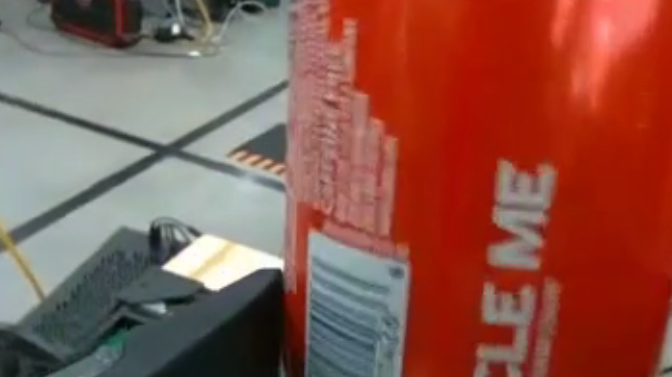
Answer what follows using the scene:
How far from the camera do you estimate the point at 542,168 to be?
0.215 feet

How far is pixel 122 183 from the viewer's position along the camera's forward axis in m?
2.507

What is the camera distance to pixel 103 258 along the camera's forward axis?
1168 millimetres

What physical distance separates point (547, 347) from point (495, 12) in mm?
39

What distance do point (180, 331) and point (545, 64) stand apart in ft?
0.185

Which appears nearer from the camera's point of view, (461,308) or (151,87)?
(461,308)

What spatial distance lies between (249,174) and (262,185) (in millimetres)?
105

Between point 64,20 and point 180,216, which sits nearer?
point 180,216

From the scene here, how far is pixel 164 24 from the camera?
4.028m

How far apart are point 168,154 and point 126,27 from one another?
131.9cm

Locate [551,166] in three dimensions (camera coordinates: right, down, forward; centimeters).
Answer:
(2.4, -0.2, 6.5)

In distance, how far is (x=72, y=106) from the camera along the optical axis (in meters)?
3.039

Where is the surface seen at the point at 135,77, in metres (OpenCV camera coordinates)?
(-1.010, -0.570, 3.436)

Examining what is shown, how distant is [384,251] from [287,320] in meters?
0.027

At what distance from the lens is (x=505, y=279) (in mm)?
69

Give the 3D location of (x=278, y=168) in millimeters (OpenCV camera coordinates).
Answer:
(-235, -86, 2768)

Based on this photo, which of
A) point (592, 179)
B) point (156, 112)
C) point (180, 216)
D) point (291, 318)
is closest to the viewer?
point (592, 179)

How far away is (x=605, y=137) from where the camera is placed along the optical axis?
0.065 m

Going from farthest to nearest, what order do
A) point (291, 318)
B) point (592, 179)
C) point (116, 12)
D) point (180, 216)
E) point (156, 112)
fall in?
point (116, 12)
point (156, 112)
point (180, 216)
point (291, 318)
point (592, 179)

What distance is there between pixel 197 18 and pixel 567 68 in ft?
14.827

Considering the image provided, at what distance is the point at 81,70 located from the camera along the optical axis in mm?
3408

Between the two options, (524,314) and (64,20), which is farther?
(64,20)

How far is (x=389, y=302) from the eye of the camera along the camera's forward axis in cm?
7.5
